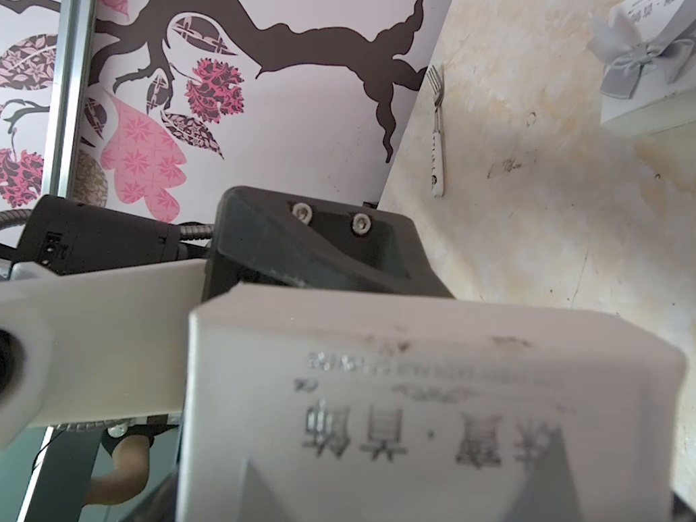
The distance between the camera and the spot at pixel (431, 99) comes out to 0.582 meters.
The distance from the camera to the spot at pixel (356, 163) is 0.733 meters.
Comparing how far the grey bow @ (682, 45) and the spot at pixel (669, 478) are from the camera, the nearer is the spot at pixel (669, 478).
